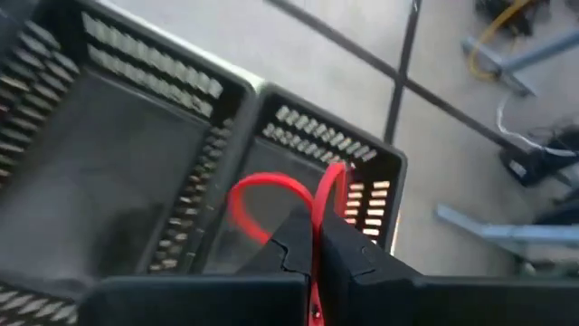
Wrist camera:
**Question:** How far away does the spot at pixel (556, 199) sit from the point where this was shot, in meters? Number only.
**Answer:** 1.92

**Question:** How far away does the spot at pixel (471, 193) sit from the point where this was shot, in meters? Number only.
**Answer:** 1.70

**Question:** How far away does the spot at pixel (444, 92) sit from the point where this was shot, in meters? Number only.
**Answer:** 1.80

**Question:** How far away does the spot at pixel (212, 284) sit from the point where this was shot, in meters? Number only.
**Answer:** 0.04

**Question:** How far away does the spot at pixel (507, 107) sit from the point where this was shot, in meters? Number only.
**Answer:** 2.00

